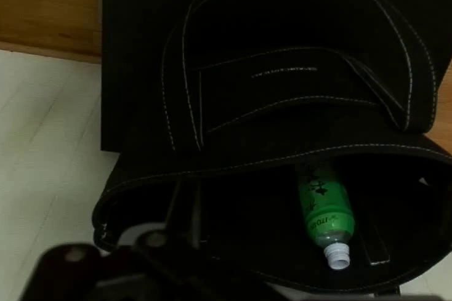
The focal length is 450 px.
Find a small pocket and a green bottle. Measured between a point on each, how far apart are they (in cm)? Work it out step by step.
Small pocket: at (292, 85), depth ≈ 54.2 cm
Green bottle: at (327, 208), depth ≈ 59.7 cm
Offset across the image ≈ 16.3 cm
Depth offset = 59.7 - 54.2 = 5.5 cm
Total distance = sqrt(offset across the image^2 + depth offset^2) = sqrt(16.3^2 + 5.5^2) = 17.2 cm
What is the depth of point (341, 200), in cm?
61.0
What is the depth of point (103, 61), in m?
0.712
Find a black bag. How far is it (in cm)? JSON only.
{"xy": [281, 130], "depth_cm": 48.6}
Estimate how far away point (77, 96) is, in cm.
101.9
